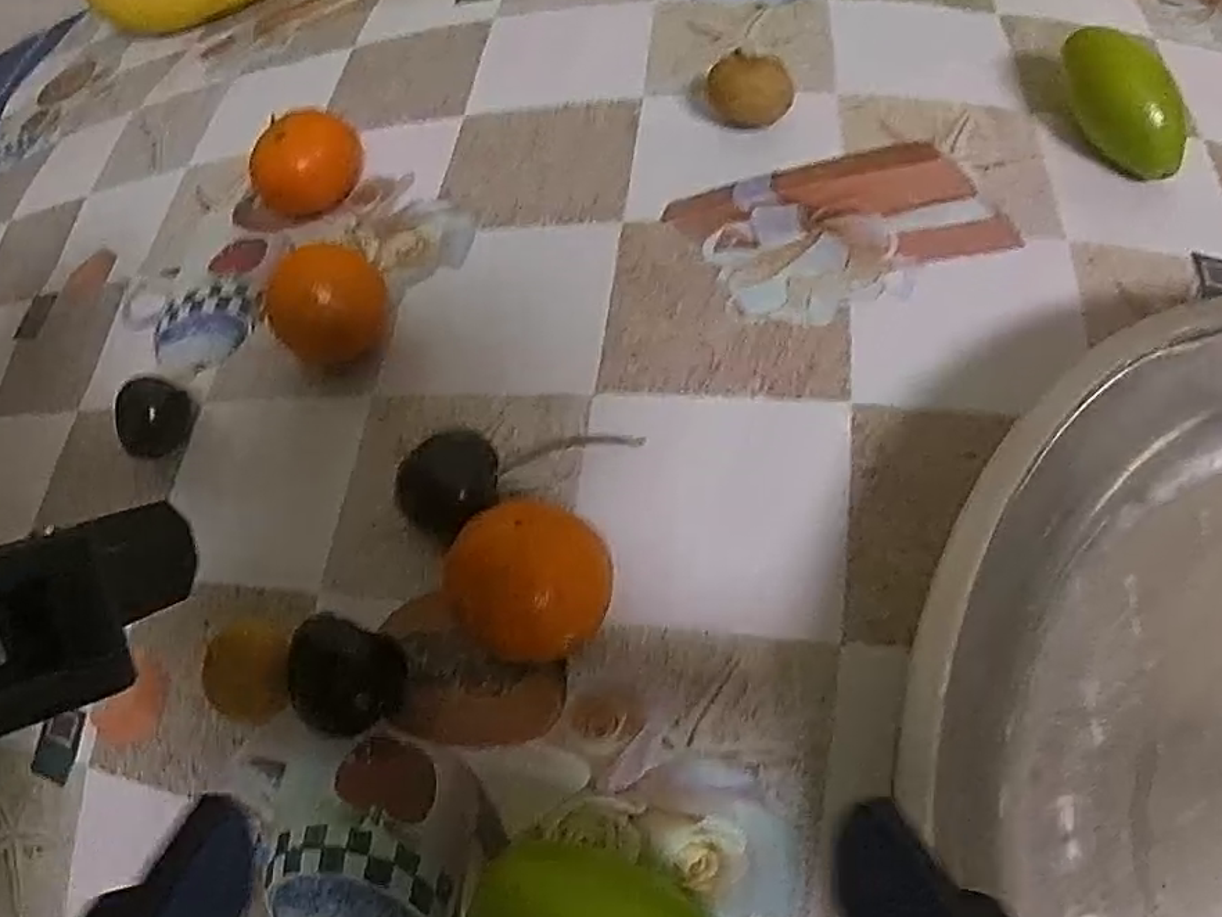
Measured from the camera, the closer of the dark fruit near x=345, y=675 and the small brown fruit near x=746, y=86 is the dark fruit.
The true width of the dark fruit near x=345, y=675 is 3 cm.
